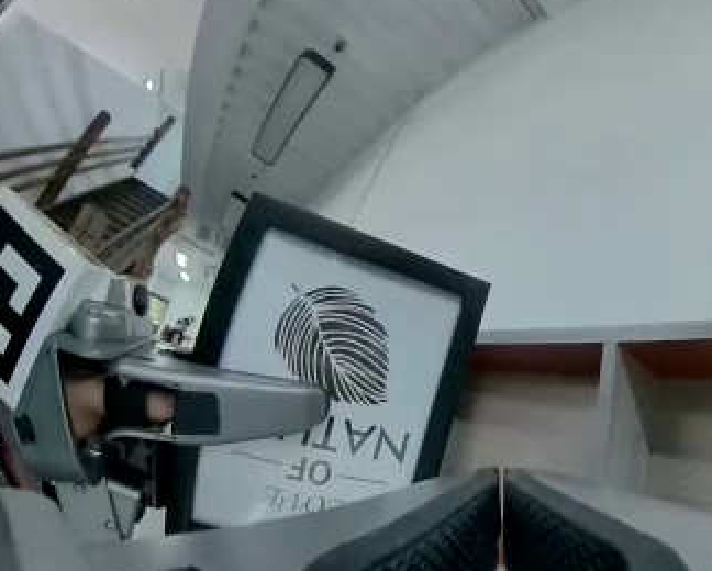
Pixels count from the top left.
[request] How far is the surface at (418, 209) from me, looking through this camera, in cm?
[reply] 102.9
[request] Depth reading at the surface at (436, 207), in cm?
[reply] 93.0
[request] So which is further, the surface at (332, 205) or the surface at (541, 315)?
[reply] surface at (332, 205)
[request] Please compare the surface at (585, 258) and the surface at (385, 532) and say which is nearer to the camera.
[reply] surface at (385, 532)
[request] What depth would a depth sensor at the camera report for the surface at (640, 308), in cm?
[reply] 29.8
